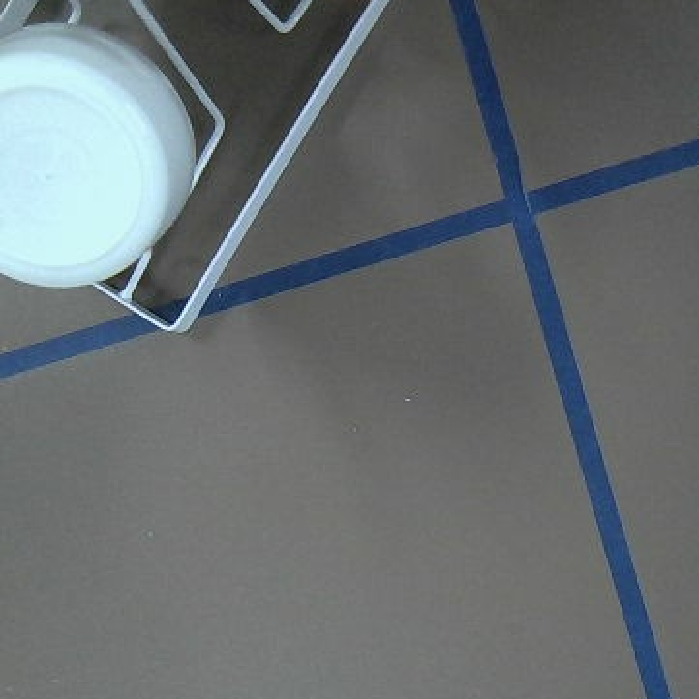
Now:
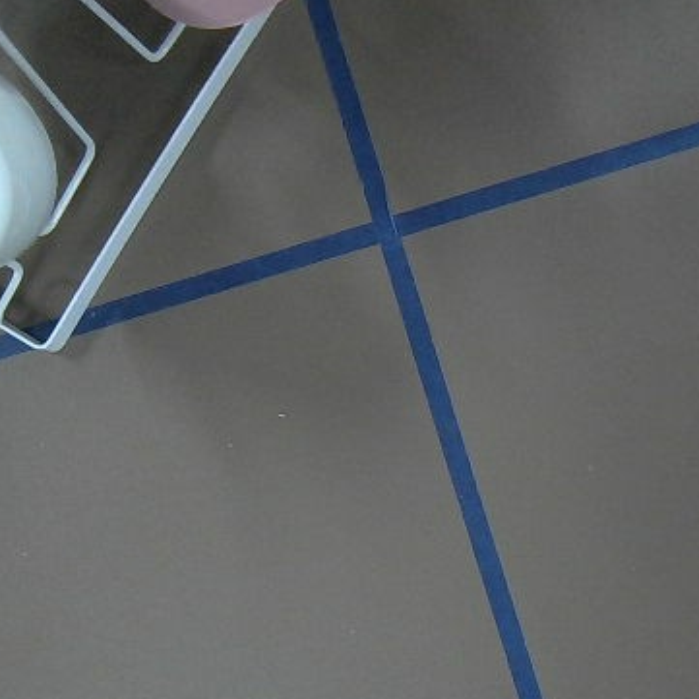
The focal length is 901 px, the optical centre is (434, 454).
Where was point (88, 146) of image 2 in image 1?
[217, 122]
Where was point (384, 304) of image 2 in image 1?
[515, 285]
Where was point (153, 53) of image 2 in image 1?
[284, 23]
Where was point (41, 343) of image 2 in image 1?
[169, 324]
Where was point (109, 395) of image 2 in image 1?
[235, 377]
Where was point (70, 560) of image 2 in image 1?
[196, 541]
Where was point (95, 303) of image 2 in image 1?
[221, 283]
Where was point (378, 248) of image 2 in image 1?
[510, 227]
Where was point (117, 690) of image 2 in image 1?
[240, 671]
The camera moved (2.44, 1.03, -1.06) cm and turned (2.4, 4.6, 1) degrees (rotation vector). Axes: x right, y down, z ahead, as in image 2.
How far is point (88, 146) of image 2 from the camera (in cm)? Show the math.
In image 1: (217, 122)
Lens distortion: small
Without the rotation = (217, 122) rotated by (-2.4, -4.6, -1) degrees = (137, 162)
Shift in x = 137 − 88 = 49 px
Pixels from centre = 137 − 434 = -297 px
Depth = (focal length × move right − pixels from centre × move ahead) / shift = (901 × 2.44 − (-297) × (-1.06)) / 49 = (2198.44 − 314.82) / 49 = 1883.62 / 49 = 38.4 cm
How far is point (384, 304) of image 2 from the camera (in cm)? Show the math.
In image 1: (515, 285)
Lens distortion: small
Without the rotation = (515, 285) rotated by (-2.4, -4.6, -1) degrees = (440, 324)
Shift in x = 440 − 384 = 56 px
Pixels from centre = 440 − 434 = 6 px
Depth = (focal length × move right − pixels from centre × move ahead) / shift = (901 × 2.44 − 6 × (-1.06)) / 56 = (2198.44 − (-6.36)) / 56 = 2204.8 / 56 = 39.4 cm
